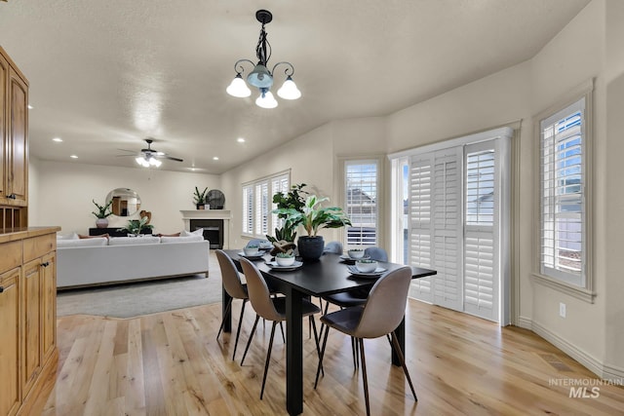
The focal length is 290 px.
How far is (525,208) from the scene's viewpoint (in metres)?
2.92

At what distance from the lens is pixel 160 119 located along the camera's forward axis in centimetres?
446

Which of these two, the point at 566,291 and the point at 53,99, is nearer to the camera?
the point at 566,291

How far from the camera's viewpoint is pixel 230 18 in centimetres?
219

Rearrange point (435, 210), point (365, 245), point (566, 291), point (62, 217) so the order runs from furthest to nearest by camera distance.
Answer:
point (62, 217)
point (365, 245)
point (435, 210)
point (566, 291)

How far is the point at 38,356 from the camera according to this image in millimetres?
1883

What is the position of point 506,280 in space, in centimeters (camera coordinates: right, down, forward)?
(199, 74, 302)

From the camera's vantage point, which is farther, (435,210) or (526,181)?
(435,210)

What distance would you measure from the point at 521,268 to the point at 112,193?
9.56 m

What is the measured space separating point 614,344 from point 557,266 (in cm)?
68

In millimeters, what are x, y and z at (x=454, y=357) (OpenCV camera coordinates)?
(1139, 1189, 2346)

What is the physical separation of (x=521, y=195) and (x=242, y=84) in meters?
2.84

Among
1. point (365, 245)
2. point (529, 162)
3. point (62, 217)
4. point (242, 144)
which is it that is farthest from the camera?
point (62, 217)

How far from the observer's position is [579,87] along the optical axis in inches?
89.3

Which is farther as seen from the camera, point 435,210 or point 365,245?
point 365,245

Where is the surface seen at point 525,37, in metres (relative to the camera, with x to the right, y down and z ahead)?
(1.80, -1.44, 2.49)

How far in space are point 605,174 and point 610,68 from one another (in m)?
0.73

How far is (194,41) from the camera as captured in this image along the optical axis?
2484 millimetres

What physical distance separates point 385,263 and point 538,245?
1.59 m

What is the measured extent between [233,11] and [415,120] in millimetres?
2653

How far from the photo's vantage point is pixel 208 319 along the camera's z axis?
3.23 meters

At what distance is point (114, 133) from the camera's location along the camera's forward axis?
5.21 meters

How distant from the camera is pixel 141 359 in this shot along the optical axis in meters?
2.33
